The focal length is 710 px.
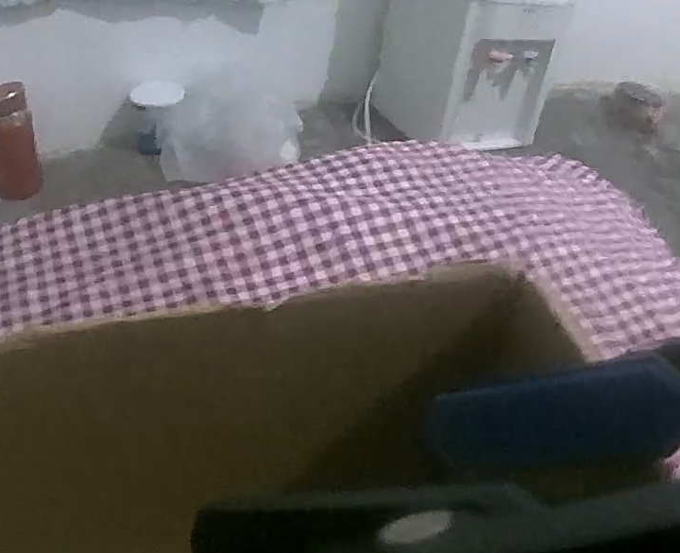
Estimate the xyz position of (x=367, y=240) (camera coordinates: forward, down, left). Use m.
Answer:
(0.351, -0.018, -0.014)

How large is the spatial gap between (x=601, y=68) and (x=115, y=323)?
1791 millimetres

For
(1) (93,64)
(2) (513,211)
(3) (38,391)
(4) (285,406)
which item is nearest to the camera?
(3) (38,391)

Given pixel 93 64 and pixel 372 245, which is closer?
pixel 372 245

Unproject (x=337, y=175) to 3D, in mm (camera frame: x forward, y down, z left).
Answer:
(394, -57, 2)

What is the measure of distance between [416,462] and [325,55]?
1318 millimetres

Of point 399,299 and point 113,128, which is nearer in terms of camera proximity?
point 399,299

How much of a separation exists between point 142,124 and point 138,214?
1.040 metres

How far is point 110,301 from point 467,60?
1.070 m

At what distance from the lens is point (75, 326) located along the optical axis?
0.475 feet

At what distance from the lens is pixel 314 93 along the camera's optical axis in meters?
1.464

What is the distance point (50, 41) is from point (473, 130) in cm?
82.1

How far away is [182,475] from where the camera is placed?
0.589 feet

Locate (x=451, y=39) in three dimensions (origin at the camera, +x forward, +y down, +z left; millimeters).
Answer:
(1223, -435, -193)

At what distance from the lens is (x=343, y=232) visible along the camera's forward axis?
1.160 feet

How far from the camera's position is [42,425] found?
0.511 ft

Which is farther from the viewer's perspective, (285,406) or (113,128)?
(113,128)

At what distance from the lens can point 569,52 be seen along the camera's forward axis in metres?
1.620

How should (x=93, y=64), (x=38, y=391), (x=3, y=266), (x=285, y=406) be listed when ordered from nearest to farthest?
(x=38, y=391) → (x=285, y=406) → (x=3, y=266) → (x=93, y=64)

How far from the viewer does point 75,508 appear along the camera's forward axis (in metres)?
0.175

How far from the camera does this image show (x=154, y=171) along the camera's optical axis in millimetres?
1300

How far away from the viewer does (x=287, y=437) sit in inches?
7.18

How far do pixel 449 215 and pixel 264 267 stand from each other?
10.3 cm
